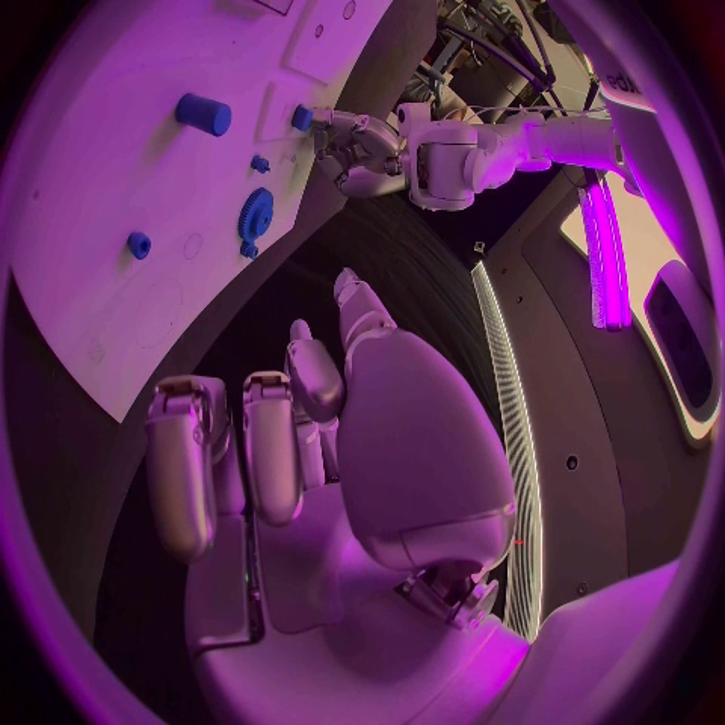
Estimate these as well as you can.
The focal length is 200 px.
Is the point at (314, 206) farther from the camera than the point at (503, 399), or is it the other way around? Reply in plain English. Farther: the point at (503, 399)
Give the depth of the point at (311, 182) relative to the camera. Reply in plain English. Its depth is about 33.3 cm.
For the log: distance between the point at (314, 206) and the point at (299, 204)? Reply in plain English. About 10.4 cm.
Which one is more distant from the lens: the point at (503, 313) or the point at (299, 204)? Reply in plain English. The point at (503, 313), I'd say.
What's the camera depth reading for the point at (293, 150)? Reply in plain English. Close to 21.1 cm.
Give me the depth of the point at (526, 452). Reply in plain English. Estimated at 106.7 cm.
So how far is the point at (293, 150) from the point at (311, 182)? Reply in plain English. 13.3 cm or so.
